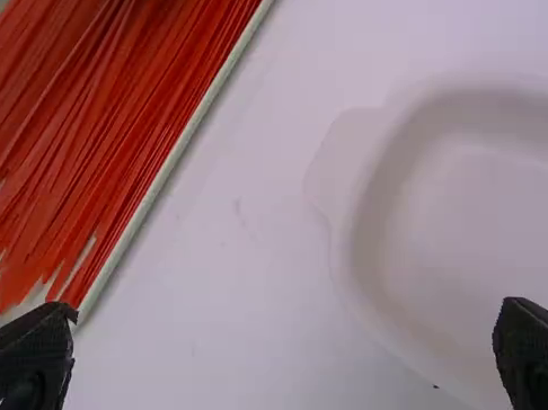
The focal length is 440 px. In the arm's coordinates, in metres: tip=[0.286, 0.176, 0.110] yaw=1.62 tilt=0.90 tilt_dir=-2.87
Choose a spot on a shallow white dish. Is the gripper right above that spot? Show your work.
Shallow white dish: at (468, 195)
Where the gripper would land: (365, 346)
Error right in the image ~ 0.061 m
Error up in the image ~ 0.074 m
Image right, in the arm's axes = (cos(yaw), sin(yaw)) = (cos(1.62), sin(1.62)) = (-0.049, 0.999)
Image up, in the arm's axes = (-sin(yaw), cos(yaw)) = (-0.999, -0.049)
Move = error right * image right + error up * image up = 0.061 * (-0.049, 0.999) + 0.074 * (-0.999, -0.049) = (-0.077, 0.057) m
New position = tip + move = (0.286, 0.176) + (-0.077, 0.057) = (0.209, 0.233) m
Length of the move = sqrt((-0.077)**2 + 0.057**2) = 0.096 m
Lined up (within 0.02 m)? 0.096 >= 0.02, so no
